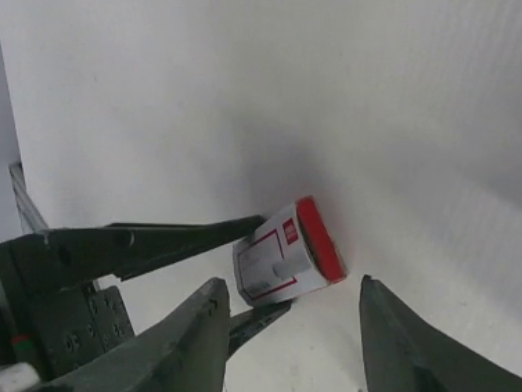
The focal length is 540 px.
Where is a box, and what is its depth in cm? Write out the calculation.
Location: (290, 258)
Endpoints: (265, 222), (298, 294)
Apparent span = sqrt((298 - 265)^2 + (294 - 222)^2) = 79 px
Physical span ≈ 3.6 cm
Depth = focal length * physical span / apparent span = 540 * 3.6 / 79 = 24.6 cm
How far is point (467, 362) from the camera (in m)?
0.09
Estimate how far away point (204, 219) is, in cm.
32.7
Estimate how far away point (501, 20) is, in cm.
14.9
